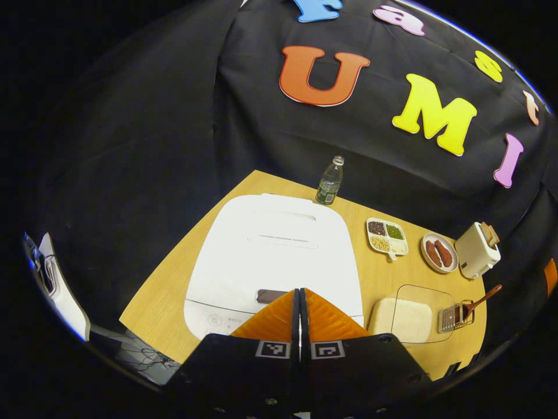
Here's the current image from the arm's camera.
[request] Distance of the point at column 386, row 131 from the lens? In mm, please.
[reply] 494
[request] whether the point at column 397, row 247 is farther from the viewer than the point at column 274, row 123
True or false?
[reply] false
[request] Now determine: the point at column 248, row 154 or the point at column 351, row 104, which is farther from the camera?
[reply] point at column 248, row 154
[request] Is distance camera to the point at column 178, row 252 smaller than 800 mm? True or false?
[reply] true
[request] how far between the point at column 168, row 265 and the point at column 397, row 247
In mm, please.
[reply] 595
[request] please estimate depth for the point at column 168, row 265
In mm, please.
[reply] 354
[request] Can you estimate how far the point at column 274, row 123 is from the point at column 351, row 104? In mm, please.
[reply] 270
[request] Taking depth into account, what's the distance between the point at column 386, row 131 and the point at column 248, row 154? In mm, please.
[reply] 511
